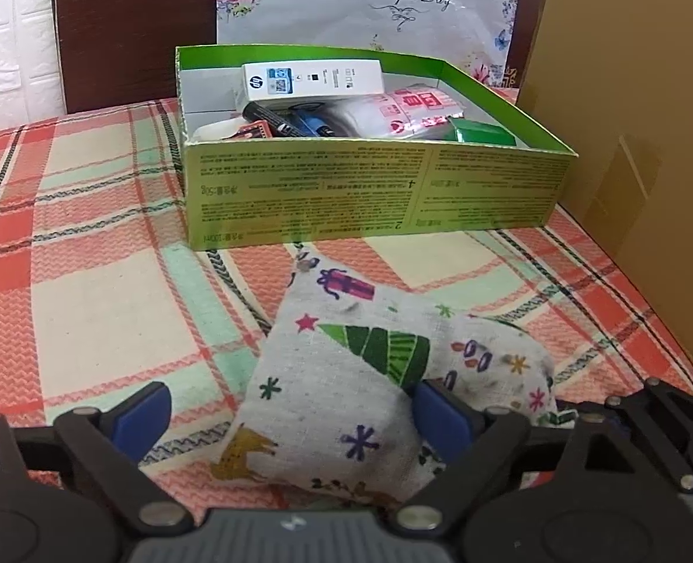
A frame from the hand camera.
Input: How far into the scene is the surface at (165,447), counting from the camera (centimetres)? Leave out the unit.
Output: 14.4
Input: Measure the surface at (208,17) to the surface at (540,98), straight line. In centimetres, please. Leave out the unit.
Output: 33.6
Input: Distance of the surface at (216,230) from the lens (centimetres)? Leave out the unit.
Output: 22.4
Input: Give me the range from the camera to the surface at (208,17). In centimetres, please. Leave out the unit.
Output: 37.3
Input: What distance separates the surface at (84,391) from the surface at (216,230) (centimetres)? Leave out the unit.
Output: 10.9
